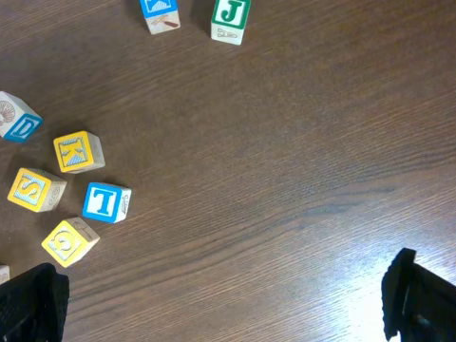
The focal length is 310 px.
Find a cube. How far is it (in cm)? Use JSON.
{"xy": [37, 188], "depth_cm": 26.6}
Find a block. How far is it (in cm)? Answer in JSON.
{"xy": [8, 114], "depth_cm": 26.9}
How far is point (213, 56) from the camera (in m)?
0.30
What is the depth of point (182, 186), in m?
0.30
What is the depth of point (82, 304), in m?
0.29
